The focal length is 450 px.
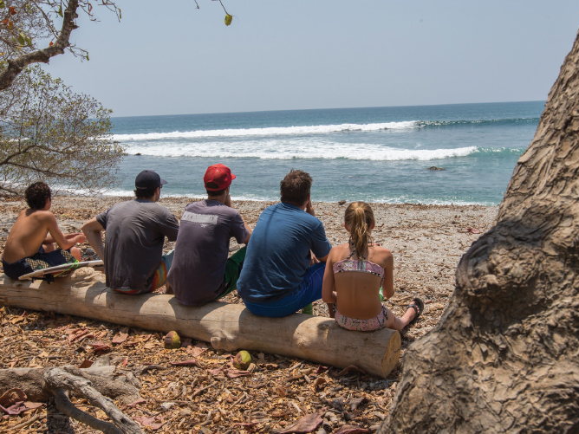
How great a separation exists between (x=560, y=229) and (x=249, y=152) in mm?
28563

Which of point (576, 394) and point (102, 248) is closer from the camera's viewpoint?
point (576, 394)

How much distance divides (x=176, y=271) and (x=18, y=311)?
1755 mm

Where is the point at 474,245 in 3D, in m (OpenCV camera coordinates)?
(0.71, 0.11, 1.72)

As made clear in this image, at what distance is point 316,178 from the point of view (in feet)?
60.1

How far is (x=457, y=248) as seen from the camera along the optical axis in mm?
6518

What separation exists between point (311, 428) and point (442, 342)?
3.90 ft

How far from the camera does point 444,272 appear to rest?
536cm

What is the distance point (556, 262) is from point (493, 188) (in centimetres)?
1454

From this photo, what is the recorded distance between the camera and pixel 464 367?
159cm

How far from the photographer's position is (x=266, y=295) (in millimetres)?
3429

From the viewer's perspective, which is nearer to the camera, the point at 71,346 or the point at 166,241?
the point at 71,346

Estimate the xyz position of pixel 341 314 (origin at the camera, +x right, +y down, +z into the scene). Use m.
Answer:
(0.38, 0.70, 3.24)

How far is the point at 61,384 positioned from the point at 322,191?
13.2 metres

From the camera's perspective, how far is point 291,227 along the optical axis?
3503 mm

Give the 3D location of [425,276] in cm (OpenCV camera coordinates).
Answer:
(158, 70, 522)

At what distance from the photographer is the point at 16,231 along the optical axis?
427 centimetres

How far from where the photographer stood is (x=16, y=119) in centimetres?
917

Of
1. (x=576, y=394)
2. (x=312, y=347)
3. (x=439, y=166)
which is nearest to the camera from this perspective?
(x=576, y=394)

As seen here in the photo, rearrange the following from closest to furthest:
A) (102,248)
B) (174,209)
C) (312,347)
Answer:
(312,347) → (102,248) → (174,209)

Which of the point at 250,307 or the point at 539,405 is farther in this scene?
the point at 250,307

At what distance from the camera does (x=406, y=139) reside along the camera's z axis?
33.9 m

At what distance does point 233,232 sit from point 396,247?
347 cm
